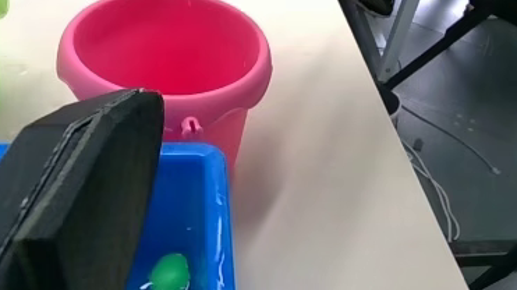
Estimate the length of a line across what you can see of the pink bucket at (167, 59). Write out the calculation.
Physical size ≈ 10.7 cm
Edges: (73, 19), (259, 99)
Size in pixels = √((259 − 73)² + (99 − 19)²) = 202 px
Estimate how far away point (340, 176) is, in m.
0.363
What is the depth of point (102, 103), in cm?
7.9
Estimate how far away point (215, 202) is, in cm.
21.5
